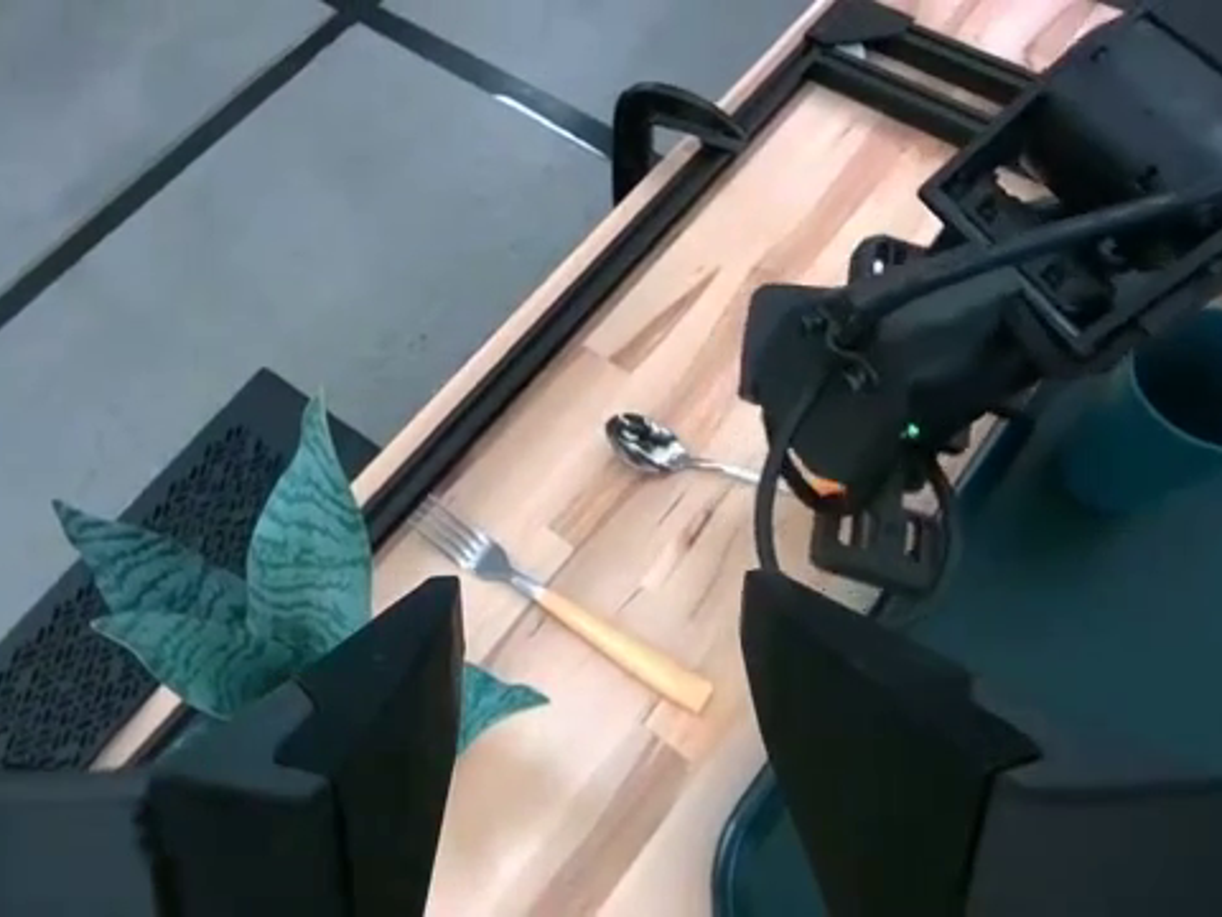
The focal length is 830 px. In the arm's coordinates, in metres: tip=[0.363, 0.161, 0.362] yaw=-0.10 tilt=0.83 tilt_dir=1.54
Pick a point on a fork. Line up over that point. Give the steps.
Fork: at (456, 538)
Spot straight below the gripper: (602, 824)
Offset right in the picture ≈ -0.083 m
Offset up in the picture ≈ 0.165 m
Picture right, in the arm's axes = (cos(yaw), sin(yaw)) = (cos(-0.10), sin(-0.10)) = (0.995, -0.100)
Picture up, in the arm's axes = (-sin(yaw), cos(yaw)) = (0.100, 0.995)
Move = offset right · picture right + offset up · picture up = -0.083 · (0.995, -0.100) + 0.165 · (0.100, 0.995) = (-0.066, 0.172) m
Goal = tip + move = (0.363, 0.161) + (-0.066, 0.172) = (0.297, 0.333) m
Distance to move = √((-0.066)² + 0.172²) = 0.184 m
Lined up before moving (within 0.02 m)? 0.184 ≥ 0.02, so no
